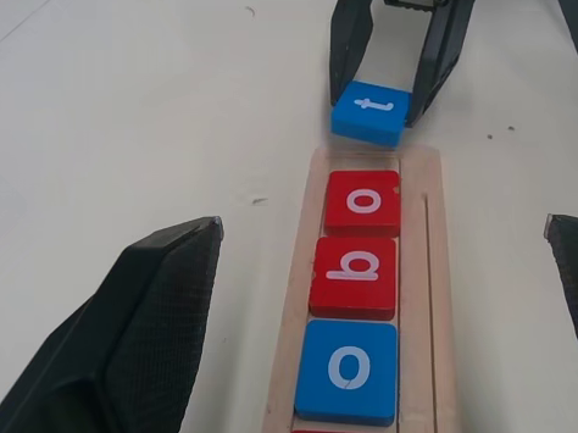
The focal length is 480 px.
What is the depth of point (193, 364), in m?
0.086
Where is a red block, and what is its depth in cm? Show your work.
Pixel: (355, 272)
Opposite edges: (313, 276), (395, 279)
Apparent size = sqrt((395 - 313)^2 + (279 - 276)^2) = 82 px
Real size ≈ 2.9 cm
Distance from the camera = focal length * real size / apparent size = 480 * 2.9 / 82 = 17.0 cm
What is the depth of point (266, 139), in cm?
24.6
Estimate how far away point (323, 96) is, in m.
0.267
